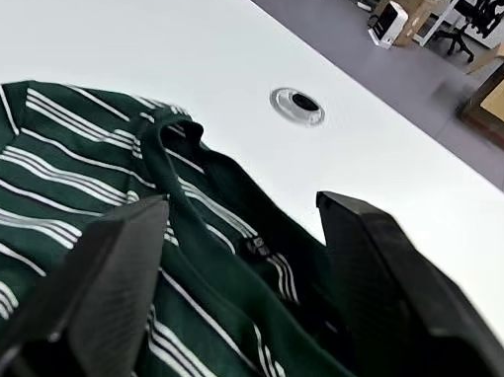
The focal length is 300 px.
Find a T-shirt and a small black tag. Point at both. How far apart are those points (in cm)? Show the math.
T-shirt: at (41, 158), depth ≈ 16.5 cm
Small black tag: at (253, 247), depth ≈ 17.7 cm
Difference in the image plane ≈ 12.8 cm
Depth difference = 17.7 − 16.5 = 1.2 cm
Straight-line distance = √(difference in the image plane² + depth difference²) = √(12.8² + 1.2²) = 12.9 cm
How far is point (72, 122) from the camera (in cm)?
18.1
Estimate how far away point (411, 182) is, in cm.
28.5
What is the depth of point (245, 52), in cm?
32.5
